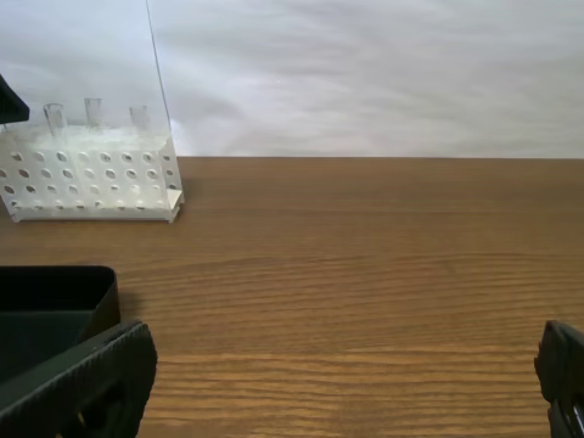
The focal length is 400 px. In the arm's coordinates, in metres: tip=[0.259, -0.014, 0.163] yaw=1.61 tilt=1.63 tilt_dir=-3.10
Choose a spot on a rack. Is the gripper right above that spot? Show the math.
Rack: pixel (85, 179)
Where the gripper would land: below the image
Gap right in the image ~ -0.296 m
Gap up in the image ~ 0.297 m
Image right, in the arm's axes = (cos(yaw), sin(yaw)) = (cos(1.61), sin(1.61)) = (-0.039, 0.999)
Image up, in the arm's axes = (-sin(yaw), cos(yaw)) = (-0.999, -0.039)
Move = gap right * image right + gap up * image up = -0.296 * (-0.039, 0.999) + 0.297 * (-0.999, -0.039) = (-0.285, -0.307) m
Target = tip + move = (0.259, -0.014) + (-0.285, -0.307) = (-0.026, -0.321) m
Distance to move = sqrt((-0.285)**2 + (-0.307)**2) = 0.419 m
Lined up (within 0.02 m)? 0.419 >= 0.02, so no
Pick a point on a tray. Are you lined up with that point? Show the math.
Tray: pixel (31, 303)
Where the gripper would land: below the image
Gap right in the image ~ -0.264 m
Gap up in the image ~ 0.155 m
Image right, in the arm's axes = (cos(yaw), sin(yaw)) = (cos(1.61), sin(1.61)) = (-0.039, 0.999)
Image up, in the arm's axes = (-sin(yaw), cos(yaw)) = (-0.999, -0.039)
Move = gap right * image right + gap up * image up = -0.264 * (-0.039, 0.999) + 0.155 * (-0.999, -0.039) = (-0.145, -0.270) m
Target = tip + move = (0.259, -0.014) + (-0.145, -0.270) = (0.114, -0.284) m
Distance to move = sqrt((-0.145)**2 + (-0.270)**2) = 0.306 m
Lined up (within 0.02 m)? 0.306 >= 0.02, so no
